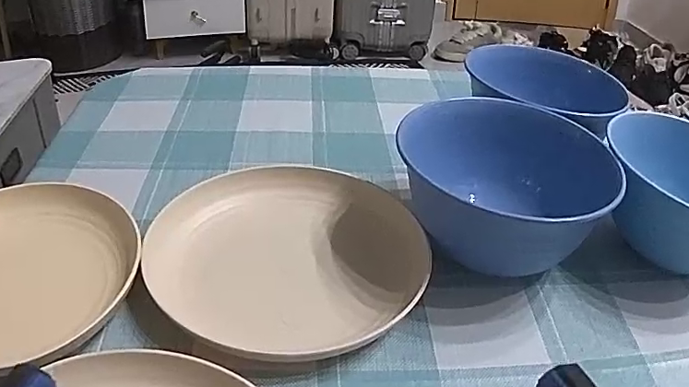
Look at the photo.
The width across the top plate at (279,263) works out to 19.4 cm.
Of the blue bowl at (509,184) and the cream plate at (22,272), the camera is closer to the cream plate.
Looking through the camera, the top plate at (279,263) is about 40.4 cm away.
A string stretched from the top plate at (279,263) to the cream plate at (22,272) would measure 19.3 cm.
